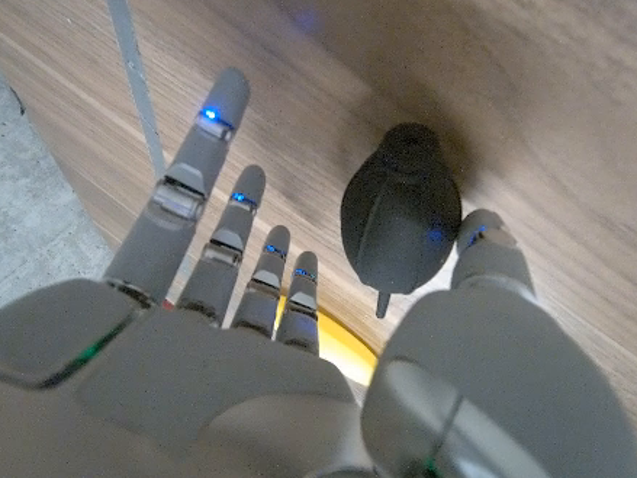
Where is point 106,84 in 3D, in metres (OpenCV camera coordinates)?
(-0.166, -0.110, 0.251)

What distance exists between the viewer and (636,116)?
10.7cm

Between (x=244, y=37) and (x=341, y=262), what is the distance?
0.147 metres

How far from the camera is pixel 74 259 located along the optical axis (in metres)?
0.598

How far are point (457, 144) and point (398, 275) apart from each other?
0.187 feet

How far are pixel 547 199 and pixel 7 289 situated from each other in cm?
69.9

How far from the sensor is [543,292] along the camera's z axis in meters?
0.168

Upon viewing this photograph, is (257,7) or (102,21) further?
(102,21)

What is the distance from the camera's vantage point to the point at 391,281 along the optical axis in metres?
0.148

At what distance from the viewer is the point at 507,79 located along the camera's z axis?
11.8 centimetres

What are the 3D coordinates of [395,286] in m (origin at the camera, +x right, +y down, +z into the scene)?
(0.036, 0.021, 0.151)

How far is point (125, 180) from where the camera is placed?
36.3 cm

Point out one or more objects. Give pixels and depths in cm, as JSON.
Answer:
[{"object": "air blower", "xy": [401, 217], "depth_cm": 12.2}]

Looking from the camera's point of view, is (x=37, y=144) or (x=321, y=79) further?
(x=37, y=144)

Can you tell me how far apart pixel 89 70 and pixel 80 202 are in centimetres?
36.2

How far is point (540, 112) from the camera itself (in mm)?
119

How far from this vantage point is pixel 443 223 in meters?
0.125

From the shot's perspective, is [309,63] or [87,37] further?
[87,37]
